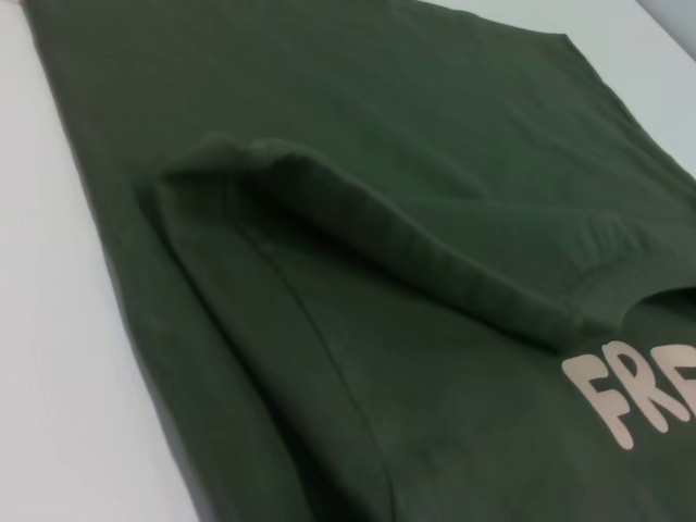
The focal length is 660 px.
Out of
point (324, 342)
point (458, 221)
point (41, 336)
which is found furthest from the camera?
point (458, 221)

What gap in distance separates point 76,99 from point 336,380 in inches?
6.21

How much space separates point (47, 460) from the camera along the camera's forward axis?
178 millimetres

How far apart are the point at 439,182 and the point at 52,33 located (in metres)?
0.206

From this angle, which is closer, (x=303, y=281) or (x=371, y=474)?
(x=371, y=474)

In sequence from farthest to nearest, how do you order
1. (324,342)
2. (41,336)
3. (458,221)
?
1. (458,221)
2. (324,342)
3. (41,336)

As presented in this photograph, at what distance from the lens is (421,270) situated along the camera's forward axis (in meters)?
0.287

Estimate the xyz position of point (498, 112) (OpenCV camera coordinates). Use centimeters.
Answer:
(11.3, -11.0, 47.7)

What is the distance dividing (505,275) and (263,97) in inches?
6.02

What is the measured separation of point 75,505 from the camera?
0.174 m

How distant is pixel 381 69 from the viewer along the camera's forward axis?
432 mm

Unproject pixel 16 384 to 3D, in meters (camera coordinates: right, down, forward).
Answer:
(-0.090, 0.033, 0.187)

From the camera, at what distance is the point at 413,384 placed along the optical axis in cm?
25.2

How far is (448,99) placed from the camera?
45.1 centimetres

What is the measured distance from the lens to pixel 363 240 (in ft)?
0.917

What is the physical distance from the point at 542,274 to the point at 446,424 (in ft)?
0.458

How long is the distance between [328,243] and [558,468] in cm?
12.9

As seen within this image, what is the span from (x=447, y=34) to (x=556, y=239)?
0.223 meters

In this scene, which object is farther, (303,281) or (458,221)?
(458,221)

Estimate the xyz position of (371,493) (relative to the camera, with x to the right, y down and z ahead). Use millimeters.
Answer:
(10, 74, 215)

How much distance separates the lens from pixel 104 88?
28.7 centimetres

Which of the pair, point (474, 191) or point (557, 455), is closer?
point (557, 455)

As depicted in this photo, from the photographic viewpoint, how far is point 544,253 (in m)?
0.373
